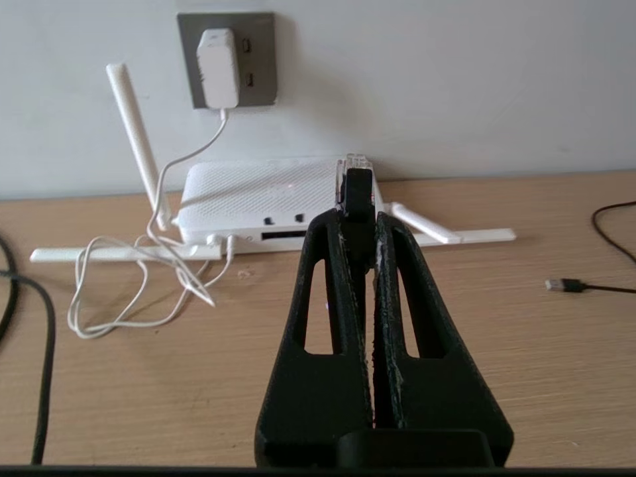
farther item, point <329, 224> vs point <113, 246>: point <113, 246>
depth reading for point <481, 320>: 0.352 meters
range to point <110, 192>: 0.475 meters
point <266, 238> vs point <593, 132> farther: point <593, 132>
